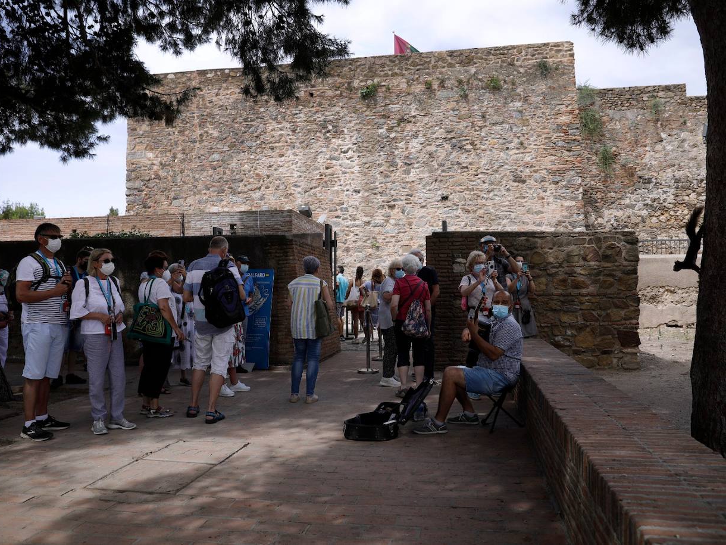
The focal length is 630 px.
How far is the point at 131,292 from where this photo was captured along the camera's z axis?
10.8 metres

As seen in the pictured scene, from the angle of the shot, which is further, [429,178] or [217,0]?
[429,178]

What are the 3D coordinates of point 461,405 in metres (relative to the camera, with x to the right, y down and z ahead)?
(0.96, 1.29, 6.08)

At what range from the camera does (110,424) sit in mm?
5782

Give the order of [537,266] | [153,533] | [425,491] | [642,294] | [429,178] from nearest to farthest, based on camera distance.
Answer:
1. [153,533]
2. [425,491]
3. [537,266]
4. [642,294]
5. [429,178]

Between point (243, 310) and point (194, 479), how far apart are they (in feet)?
7.73

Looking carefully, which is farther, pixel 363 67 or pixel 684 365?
pixel 363 67

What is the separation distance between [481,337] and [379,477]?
177 cm

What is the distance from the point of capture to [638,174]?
19811 mm

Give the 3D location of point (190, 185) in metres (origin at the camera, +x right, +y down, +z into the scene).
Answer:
(-5.66, -2.85, 20.57)

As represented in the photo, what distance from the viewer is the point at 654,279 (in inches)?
537

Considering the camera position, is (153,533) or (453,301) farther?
(453,301)

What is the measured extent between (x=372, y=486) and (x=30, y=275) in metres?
3.42

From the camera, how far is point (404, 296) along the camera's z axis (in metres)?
7.14

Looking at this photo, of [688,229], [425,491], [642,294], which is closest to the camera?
[425,491]

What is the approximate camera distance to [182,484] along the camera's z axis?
4.11 m

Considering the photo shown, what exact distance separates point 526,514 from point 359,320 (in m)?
12.6

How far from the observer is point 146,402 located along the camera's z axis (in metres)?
6.32

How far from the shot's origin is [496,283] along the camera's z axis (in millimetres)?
7122

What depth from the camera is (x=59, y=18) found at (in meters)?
8.82

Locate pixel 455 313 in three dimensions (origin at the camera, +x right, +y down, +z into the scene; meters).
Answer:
(1.37, 0.60, 9.29)

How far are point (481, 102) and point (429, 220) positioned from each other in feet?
12.5

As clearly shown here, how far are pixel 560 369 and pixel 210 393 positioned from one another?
323 centimetres
